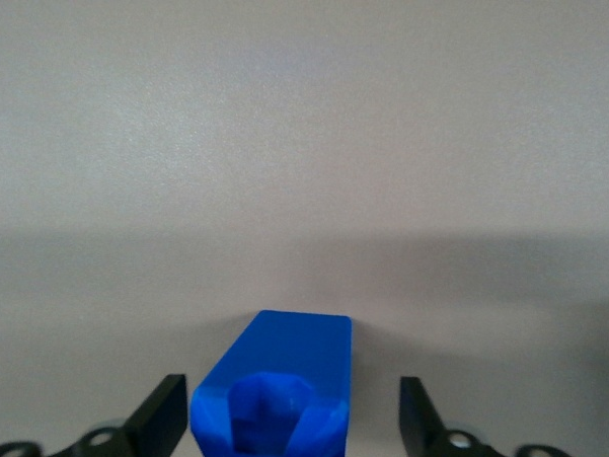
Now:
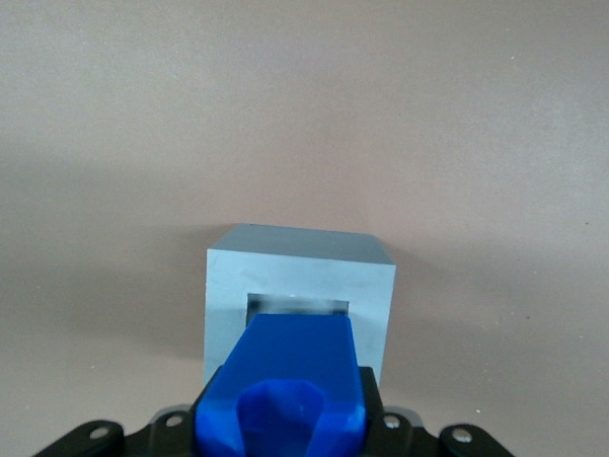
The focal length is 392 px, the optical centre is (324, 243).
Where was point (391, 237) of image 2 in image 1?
out of view
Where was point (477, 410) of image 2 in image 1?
out of view
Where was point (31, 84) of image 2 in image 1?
[415, 142]
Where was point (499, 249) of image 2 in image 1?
out of view
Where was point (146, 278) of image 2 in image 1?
[582, 380]
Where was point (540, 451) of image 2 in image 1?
out of view
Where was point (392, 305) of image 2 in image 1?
out of view
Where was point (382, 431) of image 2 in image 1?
on the gripper
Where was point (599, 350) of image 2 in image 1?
out of view
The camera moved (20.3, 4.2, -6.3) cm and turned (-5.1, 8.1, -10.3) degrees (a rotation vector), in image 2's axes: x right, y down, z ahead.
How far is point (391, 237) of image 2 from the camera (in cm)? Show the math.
Same point in image 1: out of view, so can't triangulate
Depth ≈ 26.4 cm
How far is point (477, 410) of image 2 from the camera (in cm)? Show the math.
Same point in image 1: out of view, so can't triangulate
Depth ≈ 29.5 cm
